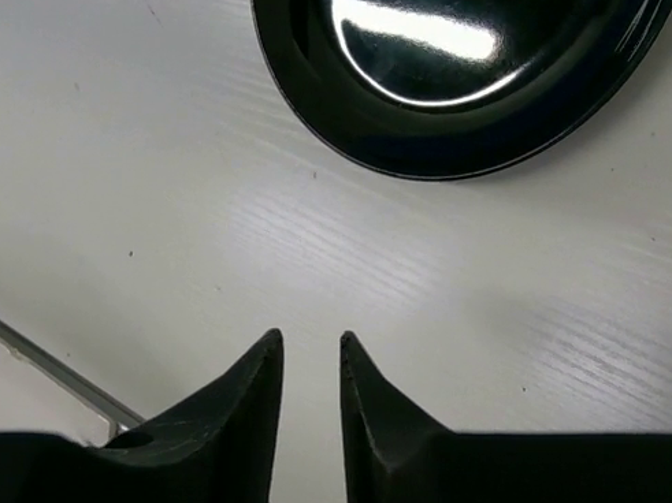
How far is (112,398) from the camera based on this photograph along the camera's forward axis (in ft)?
1.175

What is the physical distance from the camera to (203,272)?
29.0cm

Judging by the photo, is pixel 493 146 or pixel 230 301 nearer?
pixel 493 146

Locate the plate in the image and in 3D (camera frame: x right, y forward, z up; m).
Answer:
(470, 45), at (0.047, 0.191, 0.072)

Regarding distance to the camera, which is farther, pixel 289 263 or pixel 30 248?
pixel 30 248

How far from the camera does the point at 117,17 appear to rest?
27.6 cm

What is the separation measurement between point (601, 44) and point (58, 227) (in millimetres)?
315

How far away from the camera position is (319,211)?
0.246 meters

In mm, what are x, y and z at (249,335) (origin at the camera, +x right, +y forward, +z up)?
(-46, 285, -45)

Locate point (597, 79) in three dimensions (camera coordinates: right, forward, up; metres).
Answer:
(0.081, 0.168, 0.053)

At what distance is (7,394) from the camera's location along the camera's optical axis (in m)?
0.412

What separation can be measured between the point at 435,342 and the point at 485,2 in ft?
0.440

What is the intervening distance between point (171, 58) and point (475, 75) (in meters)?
0.153

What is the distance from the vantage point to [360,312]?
0.815ft

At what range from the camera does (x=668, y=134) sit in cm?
17.7

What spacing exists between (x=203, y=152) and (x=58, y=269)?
0.510 ft

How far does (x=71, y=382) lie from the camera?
0.372 meters

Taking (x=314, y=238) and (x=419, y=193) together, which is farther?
(x=314, y=238)
